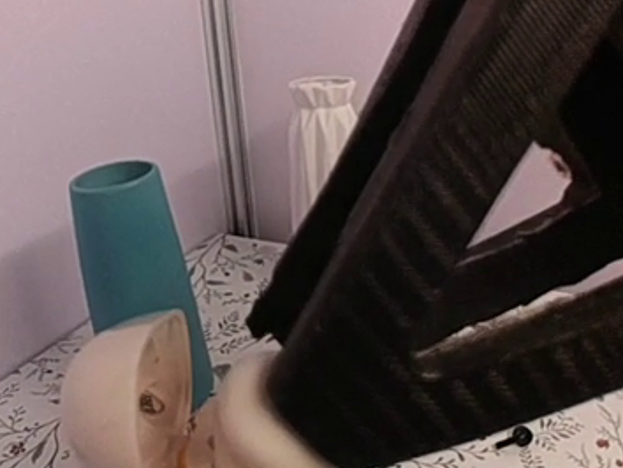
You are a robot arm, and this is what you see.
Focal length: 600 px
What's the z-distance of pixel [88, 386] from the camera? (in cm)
7 cm
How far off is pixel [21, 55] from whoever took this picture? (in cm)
53 cm
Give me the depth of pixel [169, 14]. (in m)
0.71 m
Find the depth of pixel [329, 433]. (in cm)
6 cm
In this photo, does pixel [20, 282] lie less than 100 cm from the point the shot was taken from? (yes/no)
yes
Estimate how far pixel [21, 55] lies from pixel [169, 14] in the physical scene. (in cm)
23 cm
